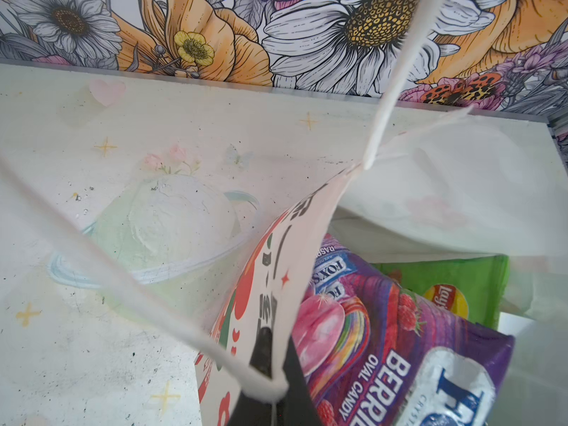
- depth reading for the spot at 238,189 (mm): 370
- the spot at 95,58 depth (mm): 377
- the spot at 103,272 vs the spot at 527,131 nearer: spot at 103,272
